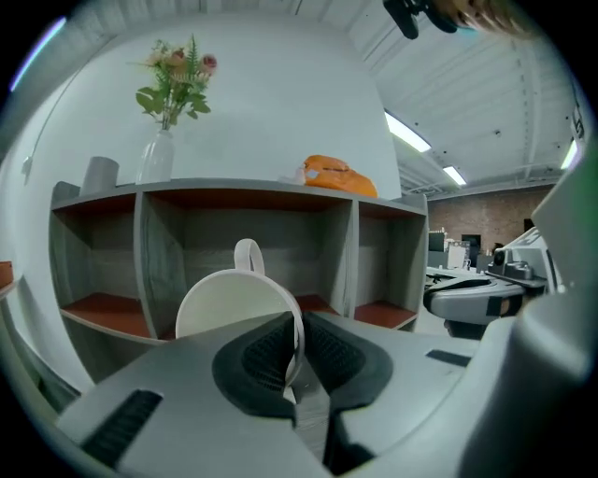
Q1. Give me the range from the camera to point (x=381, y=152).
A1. 43.6 centimetres

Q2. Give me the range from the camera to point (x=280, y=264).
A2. 31.7 centimetres

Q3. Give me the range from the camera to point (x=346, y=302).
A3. 22.9 centimetres

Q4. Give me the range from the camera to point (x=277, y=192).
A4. 18.8 centimetres

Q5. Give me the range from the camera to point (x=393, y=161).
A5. 45.9 centimetres

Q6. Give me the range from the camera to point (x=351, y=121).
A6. 38.9 centimetres

